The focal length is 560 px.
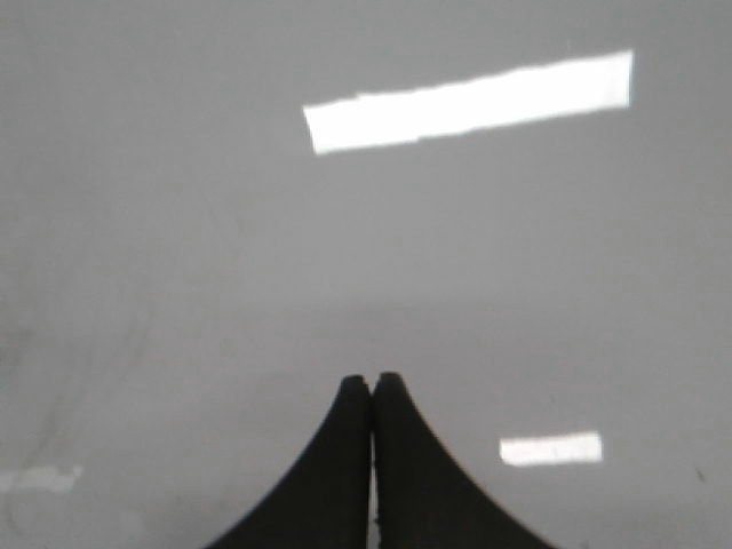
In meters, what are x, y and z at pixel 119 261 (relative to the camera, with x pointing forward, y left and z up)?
(0.219, 0.097, 0.000)

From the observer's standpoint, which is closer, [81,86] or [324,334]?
[324,334]

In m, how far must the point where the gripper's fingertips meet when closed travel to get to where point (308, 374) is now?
0.09

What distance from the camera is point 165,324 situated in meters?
0.21

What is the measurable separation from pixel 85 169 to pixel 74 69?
0.05 m

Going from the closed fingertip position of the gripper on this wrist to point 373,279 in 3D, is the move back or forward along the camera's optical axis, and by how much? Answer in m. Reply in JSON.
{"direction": "forward", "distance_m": 0.087}

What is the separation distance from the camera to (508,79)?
0.22 metres

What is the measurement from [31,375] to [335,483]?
0.600ft

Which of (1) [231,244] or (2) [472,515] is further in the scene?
(1) [231,244]

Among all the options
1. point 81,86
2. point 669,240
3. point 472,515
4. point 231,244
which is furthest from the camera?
point 81,86

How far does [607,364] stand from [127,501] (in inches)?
6.68

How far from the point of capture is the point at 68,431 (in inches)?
8.03

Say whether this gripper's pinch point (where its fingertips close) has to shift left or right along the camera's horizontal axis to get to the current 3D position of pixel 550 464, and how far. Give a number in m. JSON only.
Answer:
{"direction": "right", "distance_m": 0.057}

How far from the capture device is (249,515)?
0.07 meters

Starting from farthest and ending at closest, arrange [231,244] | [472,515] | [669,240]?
[231,244], [669,240], [472,515]

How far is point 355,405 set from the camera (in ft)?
0.32

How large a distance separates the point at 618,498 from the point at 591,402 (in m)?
0.03

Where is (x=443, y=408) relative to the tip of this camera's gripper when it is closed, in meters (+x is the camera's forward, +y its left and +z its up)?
(0.073, -0.024, -0.018)

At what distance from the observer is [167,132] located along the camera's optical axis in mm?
232

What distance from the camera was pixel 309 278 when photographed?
8.16 inches

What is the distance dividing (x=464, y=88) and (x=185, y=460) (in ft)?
0.56

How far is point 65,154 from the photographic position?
0.23 meters

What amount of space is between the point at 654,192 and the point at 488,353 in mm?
82

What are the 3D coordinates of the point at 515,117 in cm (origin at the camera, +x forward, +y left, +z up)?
(21.3, -5.5, 5.5)

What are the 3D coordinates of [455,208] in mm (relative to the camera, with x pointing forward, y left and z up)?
(207, -31, 20)

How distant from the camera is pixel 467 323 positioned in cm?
19.6
